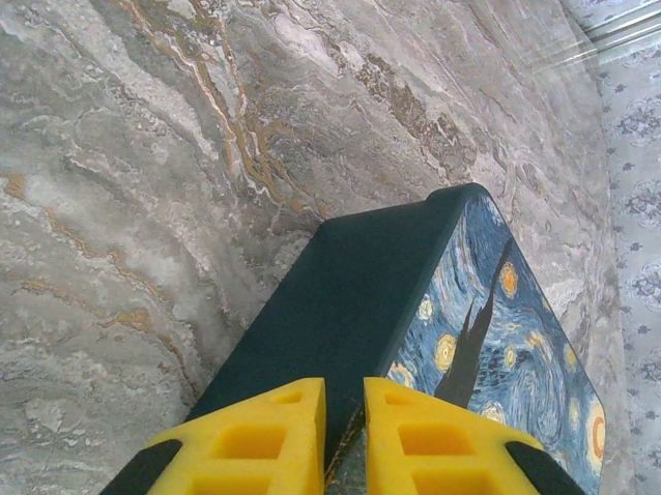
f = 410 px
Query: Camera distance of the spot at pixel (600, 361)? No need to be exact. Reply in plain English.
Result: In camera coordinates, the spot at pixel (600, 361) has a depth of 18 inches.
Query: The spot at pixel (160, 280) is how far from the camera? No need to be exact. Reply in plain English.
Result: The range from the camera to the spot at pixel (160, 280) is 5 inches.
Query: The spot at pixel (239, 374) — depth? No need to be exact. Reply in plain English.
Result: From the lens, the spot at pixel (239, 374) is about 5 inches away.
